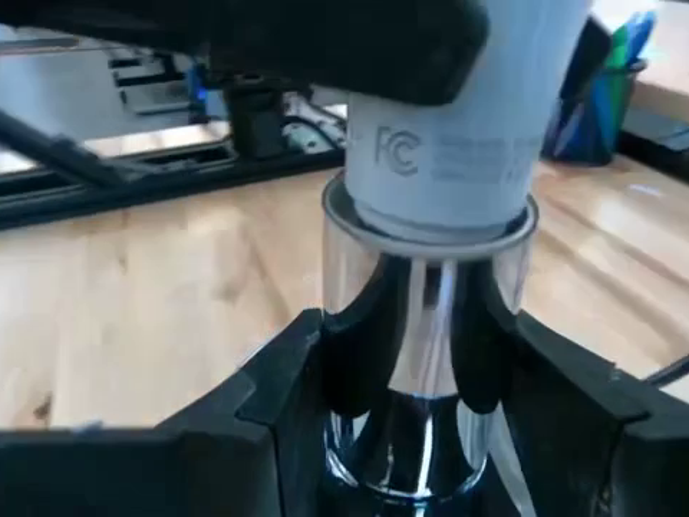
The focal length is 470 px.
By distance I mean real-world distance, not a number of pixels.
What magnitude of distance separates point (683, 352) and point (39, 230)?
45.2cm

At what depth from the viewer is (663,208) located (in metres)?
0.376

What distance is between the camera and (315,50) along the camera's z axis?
60mm

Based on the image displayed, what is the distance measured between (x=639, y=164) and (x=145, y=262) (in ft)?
1.501

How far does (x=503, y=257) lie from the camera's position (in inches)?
2.96

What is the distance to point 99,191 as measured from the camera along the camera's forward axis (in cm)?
39.3

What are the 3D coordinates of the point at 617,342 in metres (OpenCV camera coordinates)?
(0.157, 0.048, 0.258)

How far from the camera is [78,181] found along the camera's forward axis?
1.313ft

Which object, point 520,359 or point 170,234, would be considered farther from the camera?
point 170,234

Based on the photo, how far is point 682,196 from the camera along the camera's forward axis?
1.290 ft

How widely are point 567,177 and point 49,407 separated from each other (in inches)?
16.92

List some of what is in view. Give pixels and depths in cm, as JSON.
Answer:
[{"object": "silver socket", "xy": [425, 359], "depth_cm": 8.3}, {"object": "lightbulb", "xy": [437, 150], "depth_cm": 6.6}]

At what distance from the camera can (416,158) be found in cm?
6.7

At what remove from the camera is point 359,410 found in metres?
0.092

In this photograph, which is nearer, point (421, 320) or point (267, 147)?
point (421, 320)

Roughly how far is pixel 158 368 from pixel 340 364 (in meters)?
0.198

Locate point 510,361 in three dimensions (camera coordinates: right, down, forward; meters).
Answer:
(0.032, 0.020, 0.089)

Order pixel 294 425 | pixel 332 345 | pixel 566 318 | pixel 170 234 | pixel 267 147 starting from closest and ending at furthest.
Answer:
pixel 294 425 → pixel 332 345 → pixel 566 318 → pixel 170 234 → pixel 267 147
